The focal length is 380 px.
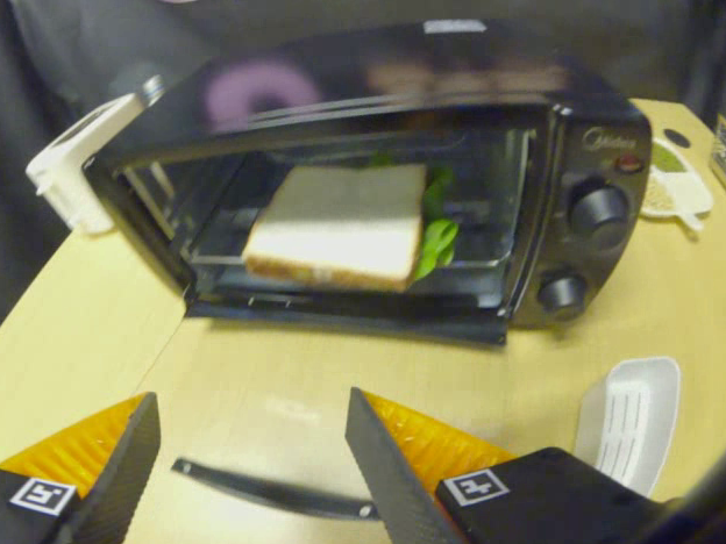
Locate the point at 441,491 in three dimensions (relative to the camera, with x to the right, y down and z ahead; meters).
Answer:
(0.023, 0.060, 0.077)

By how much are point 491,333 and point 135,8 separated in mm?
811

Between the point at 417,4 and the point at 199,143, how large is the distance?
51.1 centimetres

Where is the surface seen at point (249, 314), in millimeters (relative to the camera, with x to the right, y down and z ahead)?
(-84, 38, 277)

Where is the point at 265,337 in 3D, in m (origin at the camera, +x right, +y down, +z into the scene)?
(-0.076, 0.062, 0.297)

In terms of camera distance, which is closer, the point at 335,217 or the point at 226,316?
the point at 335,217

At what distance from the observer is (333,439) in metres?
0.24

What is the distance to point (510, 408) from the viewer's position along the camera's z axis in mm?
230

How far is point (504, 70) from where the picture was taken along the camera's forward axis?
0.17 metres

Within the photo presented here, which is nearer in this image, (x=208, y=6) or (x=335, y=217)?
(x=335, y=217)

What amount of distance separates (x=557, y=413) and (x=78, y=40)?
1.00 m

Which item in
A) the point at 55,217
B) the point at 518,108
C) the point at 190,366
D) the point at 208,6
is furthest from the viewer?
the point at 55,217

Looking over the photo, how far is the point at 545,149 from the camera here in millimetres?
146

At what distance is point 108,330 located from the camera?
0.33m

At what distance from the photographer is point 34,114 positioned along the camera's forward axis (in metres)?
0.50

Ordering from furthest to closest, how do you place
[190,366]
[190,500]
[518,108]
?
[190,366] > [190,500] > [518,108]

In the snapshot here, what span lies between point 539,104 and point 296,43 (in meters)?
0.25

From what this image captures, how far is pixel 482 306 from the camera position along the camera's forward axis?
0.25m

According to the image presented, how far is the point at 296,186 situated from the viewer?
0.26m

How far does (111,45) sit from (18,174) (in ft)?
1.23

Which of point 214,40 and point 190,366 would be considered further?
point 214,40

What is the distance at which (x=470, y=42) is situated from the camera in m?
0.21

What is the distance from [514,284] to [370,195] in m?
0.11
